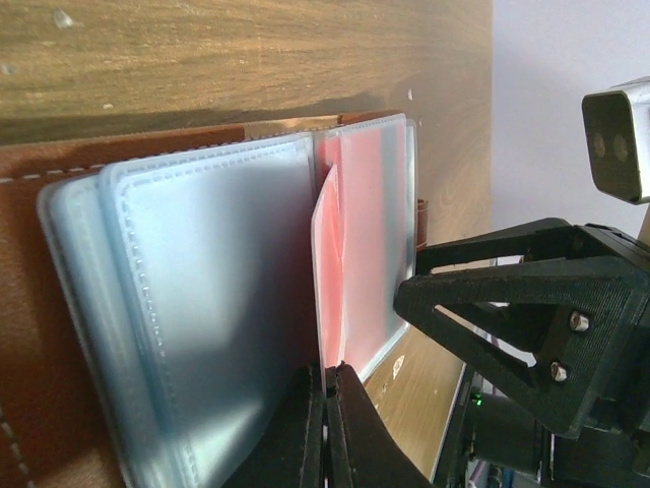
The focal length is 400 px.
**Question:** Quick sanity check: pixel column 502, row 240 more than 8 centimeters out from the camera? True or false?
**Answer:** True.

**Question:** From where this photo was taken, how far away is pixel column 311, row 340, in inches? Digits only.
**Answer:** 4.2

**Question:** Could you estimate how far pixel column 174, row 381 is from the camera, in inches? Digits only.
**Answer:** 2.7

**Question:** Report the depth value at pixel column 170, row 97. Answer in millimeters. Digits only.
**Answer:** 73

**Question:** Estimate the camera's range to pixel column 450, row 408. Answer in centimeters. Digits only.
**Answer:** 35.5

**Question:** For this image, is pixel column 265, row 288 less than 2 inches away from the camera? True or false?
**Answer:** False.

